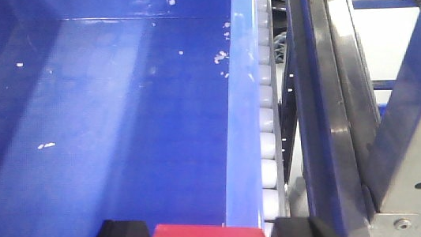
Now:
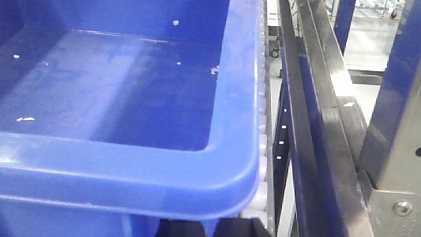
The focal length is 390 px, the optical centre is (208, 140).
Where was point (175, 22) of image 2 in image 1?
[172, 2]
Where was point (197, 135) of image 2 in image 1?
[209, 146]
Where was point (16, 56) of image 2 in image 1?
[19, 64]
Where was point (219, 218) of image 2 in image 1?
moved
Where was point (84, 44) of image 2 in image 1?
[83, 39]
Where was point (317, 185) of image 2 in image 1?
[325, 187]
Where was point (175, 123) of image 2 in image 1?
[186, 133]
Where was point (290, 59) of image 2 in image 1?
[295, 23]
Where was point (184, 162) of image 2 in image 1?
moved
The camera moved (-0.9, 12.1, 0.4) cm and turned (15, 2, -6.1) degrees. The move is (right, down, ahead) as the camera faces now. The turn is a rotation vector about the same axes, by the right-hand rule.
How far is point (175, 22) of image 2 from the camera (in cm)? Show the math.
In image 1: (172, 2)
Lens distortion: small
Without the rotation = (172, 2) rotated by (-15, -2, 6.1) degrees = (169, 105)
Shift in y = 105 - 22 = 83 px
Pixels from centre = 105 - 140 = -35 px
Depth = (focal length × move down - pixels from centre × move ahead) / shift = (390 × 12.1 - (-35) × 0.4) / 83 = (4719 - (-14)) / 83 = 4733 / 83 = 57.0 cm
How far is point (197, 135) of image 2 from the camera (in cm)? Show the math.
In image 1: (209, 146)
Lens distortion: small
Without the rotation = (209, 146) rotated by (-15, -2, 6.1) degrees = (189, 250)
Shift in y = 250 - 135 = 115 px
Pixels from centre = 250 - 140 = 110 px
Depth = (focal length × move down - pixels from centre × move ahead) / shift = (390 × 12.1 - 110 × 0.4) / 115 = (4719 - 44) / 115 = 4675 / 115 = 40.7 cm
